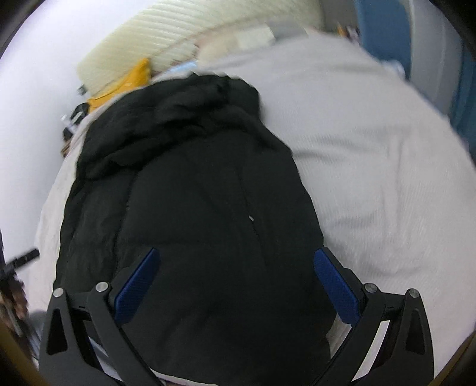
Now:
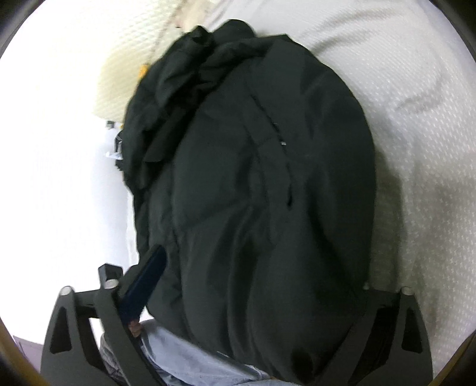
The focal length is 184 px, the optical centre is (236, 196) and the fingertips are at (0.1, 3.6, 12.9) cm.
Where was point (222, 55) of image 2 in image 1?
[229, 116]
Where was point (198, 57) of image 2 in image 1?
[210, 104]
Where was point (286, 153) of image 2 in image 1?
[255, 228]
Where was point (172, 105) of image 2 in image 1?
[163, 127]
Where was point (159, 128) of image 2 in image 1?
[141, 139]
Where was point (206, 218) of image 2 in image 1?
[162, 243]
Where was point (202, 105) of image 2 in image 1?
[185, 143]
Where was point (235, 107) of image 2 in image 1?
[218, 166]
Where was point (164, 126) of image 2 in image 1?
[147, 140]
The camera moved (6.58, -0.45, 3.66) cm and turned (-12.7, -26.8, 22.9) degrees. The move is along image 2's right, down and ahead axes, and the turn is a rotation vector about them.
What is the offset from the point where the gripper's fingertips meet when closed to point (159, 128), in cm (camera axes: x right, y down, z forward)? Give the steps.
Match in image 1: (141, 139)
Lens distortion: too large to triangulate
Depth by eye ≈ 27.6 cm
Right of the camera ≈ -12.9 cm
Down from the camera ≈ -11.5 cm
From the fingertips = (right, down, depth) − fingertips = (-12.9, -11.5, 27.6) − (0.1, 3.6, 12.9) = (-13.0, -15.1, 14.7) cm
Between the fingers? no
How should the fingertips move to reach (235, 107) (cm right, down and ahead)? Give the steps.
Match in image 1: (218, 166)
Lens distortion: small
Corrected for the turn = (218, 166) rotated by (12.7, 26.8, -22.9) degrees = (286, 112)
Shift in x = 286 − 235 = 51 px
Pixels from centre = 286 − 236 = 50 px
Depth = (focal length × move right − pixels from centre × move ahead) ÷ shift = (184 × 6.58 − 50 × 3.66) ÷ 51 = (1210.72 − 183) ÷ 51 = 1027.72 ÷ 51 = 20.2 cm
Right of the camera ≈ -0.1 cm
Down from the camera ≈ -10.6 cm
From the fingertips = (right, down, depth) − fingertips = (-0.1, -10.6, 20.2) − (0.1, 3.6, 12.9) = (-0.2, -14.2, 7.3) cm
Between the fingers? no
